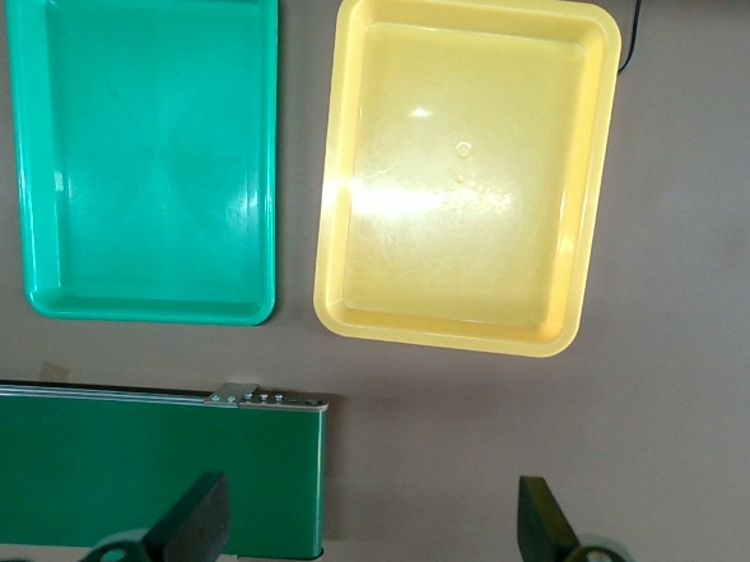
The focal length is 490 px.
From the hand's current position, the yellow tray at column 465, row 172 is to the right.
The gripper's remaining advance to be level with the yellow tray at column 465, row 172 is 13.8 inches.
